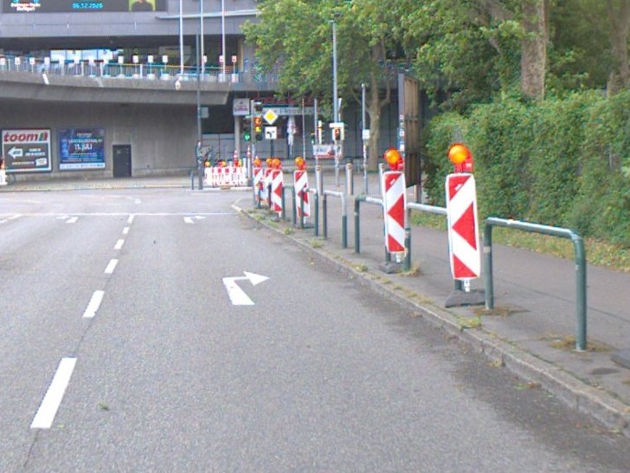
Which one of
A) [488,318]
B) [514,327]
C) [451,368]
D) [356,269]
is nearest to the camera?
[451,368]

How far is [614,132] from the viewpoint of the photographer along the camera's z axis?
21.3m

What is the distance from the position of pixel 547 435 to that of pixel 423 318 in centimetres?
594

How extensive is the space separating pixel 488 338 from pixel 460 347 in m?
0.31

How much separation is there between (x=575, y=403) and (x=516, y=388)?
21.5 inches

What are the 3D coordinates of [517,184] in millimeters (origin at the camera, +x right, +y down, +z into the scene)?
(3877, -937, 26741)

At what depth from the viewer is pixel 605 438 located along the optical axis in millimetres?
7920

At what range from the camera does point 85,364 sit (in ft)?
35.9

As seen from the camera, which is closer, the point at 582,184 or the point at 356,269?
the point at 356,269

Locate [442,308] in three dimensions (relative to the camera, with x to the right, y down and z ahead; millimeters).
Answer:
(1275, 682, 14050)

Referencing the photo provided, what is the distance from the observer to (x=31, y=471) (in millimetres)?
7072

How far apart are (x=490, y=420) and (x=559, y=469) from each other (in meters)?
1.37

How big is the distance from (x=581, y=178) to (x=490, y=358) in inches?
517

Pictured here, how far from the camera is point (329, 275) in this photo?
19.5 meters

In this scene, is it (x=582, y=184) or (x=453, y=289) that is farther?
(x=582, y=184)

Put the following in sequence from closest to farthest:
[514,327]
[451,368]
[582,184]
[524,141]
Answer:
[451,368], [514,327], [582,184], [524,141]

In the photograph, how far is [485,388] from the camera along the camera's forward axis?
31.9 feet

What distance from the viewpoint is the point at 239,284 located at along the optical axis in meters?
18.0

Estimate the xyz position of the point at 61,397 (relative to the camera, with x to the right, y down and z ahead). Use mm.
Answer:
(-1698, 1019, 9344)

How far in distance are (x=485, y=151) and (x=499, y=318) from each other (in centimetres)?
1561

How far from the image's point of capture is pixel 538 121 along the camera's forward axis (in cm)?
2559

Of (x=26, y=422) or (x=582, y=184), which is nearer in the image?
(x=26, y=422)

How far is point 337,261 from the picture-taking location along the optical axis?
21.4 metres
